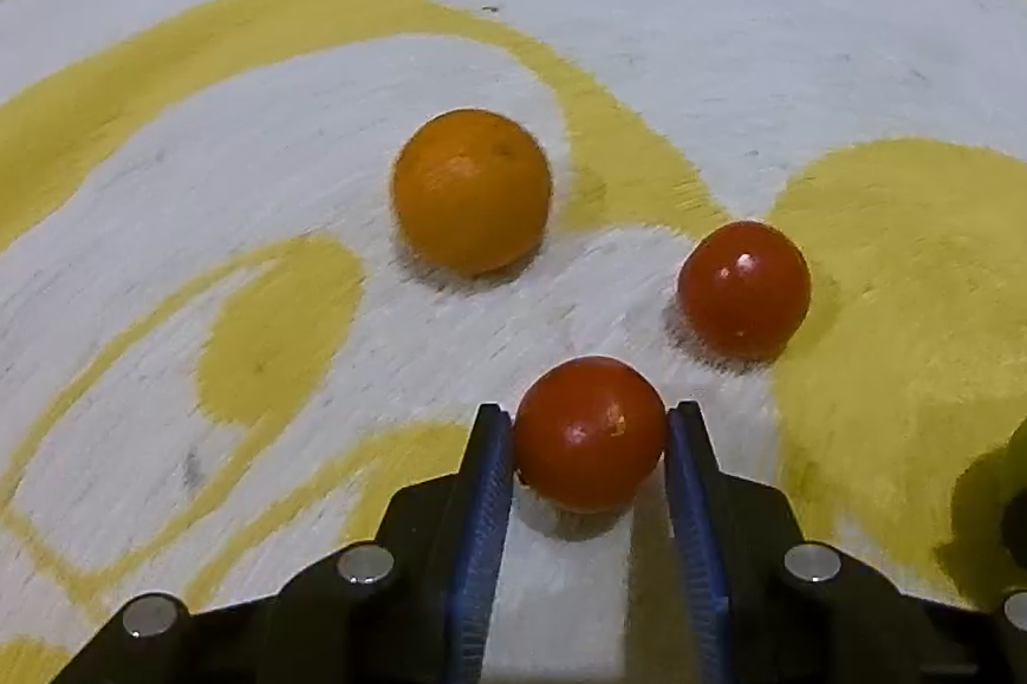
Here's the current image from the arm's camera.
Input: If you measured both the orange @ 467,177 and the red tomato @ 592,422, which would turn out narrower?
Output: red tomato
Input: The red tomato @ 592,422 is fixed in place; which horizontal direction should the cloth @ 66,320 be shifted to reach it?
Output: right
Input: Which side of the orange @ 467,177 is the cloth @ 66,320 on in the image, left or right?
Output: left
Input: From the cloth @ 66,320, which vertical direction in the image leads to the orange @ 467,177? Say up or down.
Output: up
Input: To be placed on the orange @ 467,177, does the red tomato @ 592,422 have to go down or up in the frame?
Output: up
